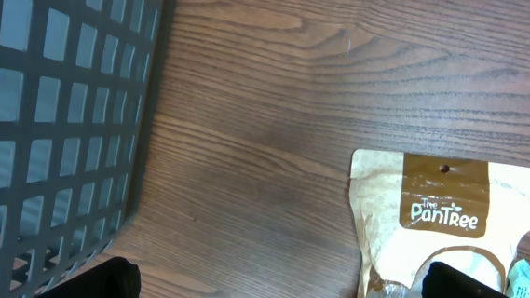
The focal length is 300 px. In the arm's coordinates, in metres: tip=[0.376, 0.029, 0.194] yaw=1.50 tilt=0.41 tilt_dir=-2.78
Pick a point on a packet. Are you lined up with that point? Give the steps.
Packet: at (447, 209)
Going straight down, the gripper lands at: (314, 186)
Error right in the picture ≈ 0.111 m
Error up in the picture ≈ -0.011 m
Picture right, in the arm's axes = (cos(yaw), sin(yaw)) = (cos(1.50), sin(1.50)) = (0.071, 0.997)
Picture up, in the arm's axes = (-sin(yaw), cos(yaw)) = (-0.997, 0.071)
Move = error right × picture right + error up × picture up = 0.111 × (0.071, 0.997) + (-0.011) × (-0.997, 0.071) = (0.019, 0.110) m
Target = tip + move = (0.376, 0.029) + (0.019, 0.110) = (0.395, 0.139) m
Distance to move = √(0.019² + 0.110²) = 0.112 m
Lined up (within 0.02 m)? 0.112 ≥ 0.02, so no
